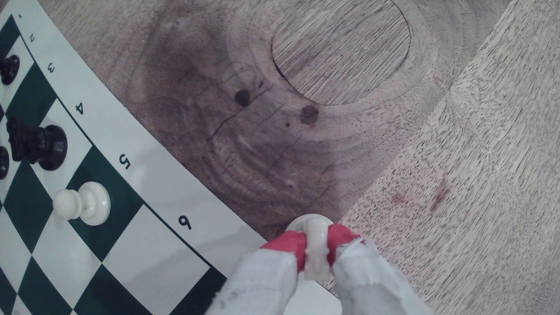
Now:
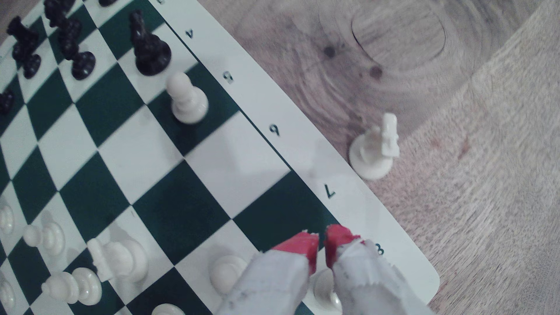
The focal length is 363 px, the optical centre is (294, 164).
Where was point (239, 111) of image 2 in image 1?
[143, 204]
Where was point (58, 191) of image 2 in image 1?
[17, 294]
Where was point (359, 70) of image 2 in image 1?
[285, 117]
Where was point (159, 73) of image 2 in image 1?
[59, 165]
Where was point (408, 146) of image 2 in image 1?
[360, 211]
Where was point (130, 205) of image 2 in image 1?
[72, 309]
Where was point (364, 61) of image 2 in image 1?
[292, 102]
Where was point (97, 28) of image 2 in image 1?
[4, 114]
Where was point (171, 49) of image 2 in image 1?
[65, 133]
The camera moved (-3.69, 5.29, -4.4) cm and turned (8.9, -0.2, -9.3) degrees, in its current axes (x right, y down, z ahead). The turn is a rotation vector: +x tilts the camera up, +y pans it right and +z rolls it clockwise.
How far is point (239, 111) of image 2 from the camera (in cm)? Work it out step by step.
Same point in image 1: (143, 204)
Lens distortion: too large to triangulate
Depth ≈ 17.5 cm
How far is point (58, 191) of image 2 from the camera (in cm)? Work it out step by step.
Same point in image 1: (17, 294)
Lens distortion: too large to triangulate
Depth ≈ 16.0 cm
